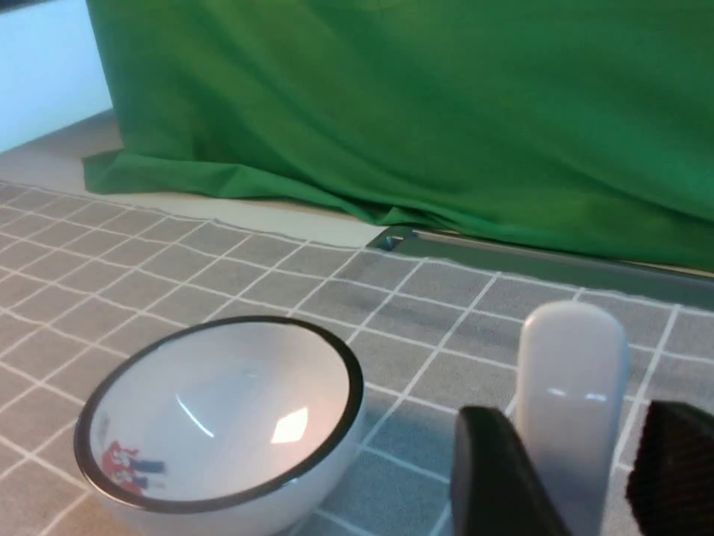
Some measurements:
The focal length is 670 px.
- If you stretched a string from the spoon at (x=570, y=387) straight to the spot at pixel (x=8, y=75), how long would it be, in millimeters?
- 1705mm
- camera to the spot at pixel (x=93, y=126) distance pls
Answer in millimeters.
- 810mm
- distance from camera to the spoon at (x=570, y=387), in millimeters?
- 120mm
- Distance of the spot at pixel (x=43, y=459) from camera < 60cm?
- Yes
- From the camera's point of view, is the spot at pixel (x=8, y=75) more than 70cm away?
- Yes
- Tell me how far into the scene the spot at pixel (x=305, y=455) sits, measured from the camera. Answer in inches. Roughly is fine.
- 10in
